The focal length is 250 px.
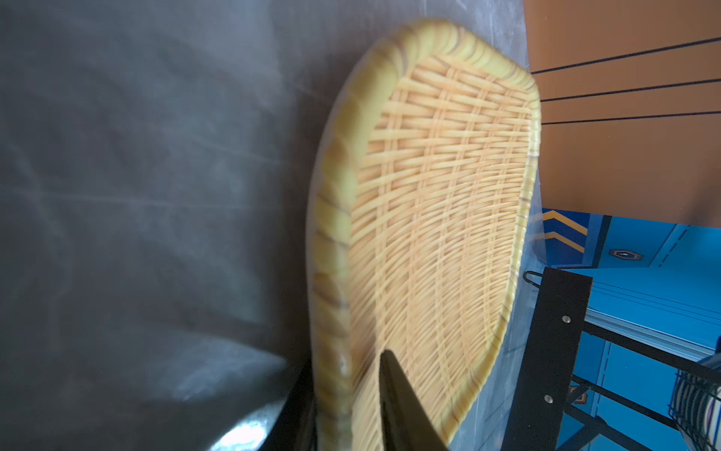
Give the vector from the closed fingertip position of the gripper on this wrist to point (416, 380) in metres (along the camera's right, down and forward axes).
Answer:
(0.034, 0.024, 0.033)

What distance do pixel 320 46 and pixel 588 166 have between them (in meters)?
0.422

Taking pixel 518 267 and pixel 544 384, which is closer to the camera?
pixel 518 267

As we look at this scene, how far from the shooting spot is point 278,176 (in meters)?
0.073

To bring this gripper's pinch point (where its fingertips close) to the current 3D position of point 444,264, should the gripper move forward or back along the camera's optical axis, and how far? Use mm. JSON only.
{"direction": "forward", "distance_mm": 36}

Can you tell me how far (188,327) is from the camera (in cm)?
6.3

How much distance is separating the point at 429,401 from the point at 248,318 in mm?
120

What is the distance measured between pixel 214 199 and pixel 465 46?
0.088 meters

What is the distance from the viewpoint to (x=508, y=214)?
0.178 m

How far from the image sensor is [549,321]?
332 millimetres

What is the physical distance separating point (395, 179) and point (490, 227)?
104mm

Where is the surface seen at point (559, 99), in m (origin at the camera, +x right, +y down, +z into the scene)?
(0.233, -0.128, 0.282)

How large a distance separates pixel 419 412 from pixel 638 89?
353 mm

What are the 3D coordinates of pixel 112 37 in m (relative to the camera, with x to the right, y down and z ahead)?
(-0.044, -0.031, 0.046)

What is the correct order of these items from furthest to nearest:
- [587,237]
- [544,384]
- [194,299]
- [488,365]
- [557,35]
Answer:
[587,237] → [544,384] → [557,35] → [488,365] → [194,299]

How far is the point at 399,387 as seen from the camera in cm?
7.4

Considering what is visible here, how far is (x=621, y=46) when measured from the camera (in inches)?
8.62

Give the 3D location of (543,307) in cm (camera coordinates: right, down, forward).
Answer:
(25.9, 10.8, 33.9)

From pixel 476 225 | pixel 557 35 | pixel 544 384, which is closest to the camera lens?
pixel 476 225

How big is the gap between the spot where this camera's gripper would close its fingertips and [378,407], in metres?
0.029

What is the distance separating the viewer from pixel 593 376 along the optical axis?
748 millimetres

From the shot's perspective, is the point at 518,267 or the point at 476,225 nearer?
the point at 476,225

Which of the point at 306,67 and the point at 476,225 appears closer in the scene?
the point at 306,67

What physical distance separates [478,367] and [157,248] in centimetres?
21.3

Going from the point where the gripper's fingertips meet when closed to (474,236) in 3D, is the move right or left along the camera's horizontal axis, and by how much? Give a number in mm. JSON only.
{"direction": "right", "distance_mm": 73}

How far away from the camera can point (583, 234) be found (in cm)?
47.4

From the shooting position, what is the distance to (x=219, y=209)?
6.4 centimetres
